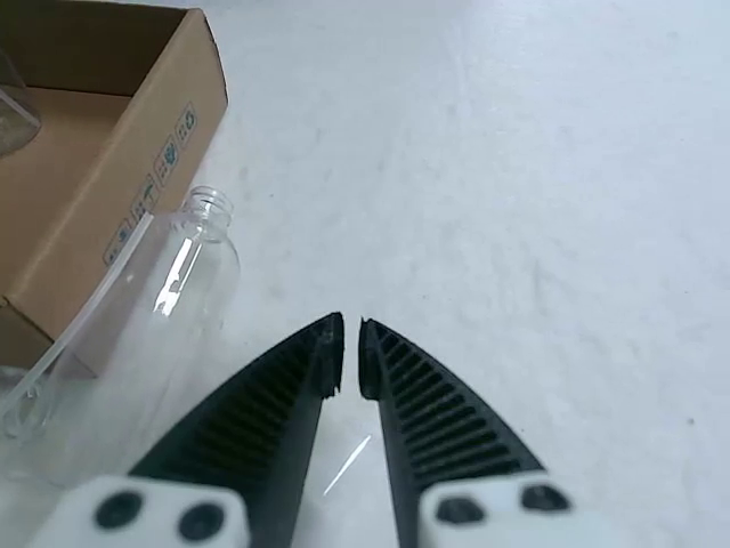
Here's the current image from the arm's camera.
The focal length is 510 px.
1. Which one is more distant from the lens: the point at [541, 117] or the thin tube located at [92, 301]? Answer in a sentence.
Measured from the camera, the farther of the point at [541, 117] and the thin tube located at [92, 301] is the point at [541, 117].
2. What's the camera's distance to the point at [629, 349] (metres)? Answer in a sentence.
The camera is separated from the point at [629, 349] by 0.185 m.
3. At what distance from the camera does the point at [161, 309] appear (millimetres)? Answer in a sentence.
Seen from the camera, the point at [161, 309] lies at a depth of 191 mm.
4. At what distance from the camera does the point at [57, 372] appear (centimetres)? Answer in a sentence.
Relative to the camera, the point at [57, 372] sits at a depth of 16.9 cm.
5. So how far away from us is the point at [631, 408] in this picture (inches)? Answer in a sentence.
From the viewpoint of this photo, the point at [631, 408] is 6.8 in away.
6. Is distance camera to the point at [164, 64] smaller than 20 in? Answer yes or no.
Yes
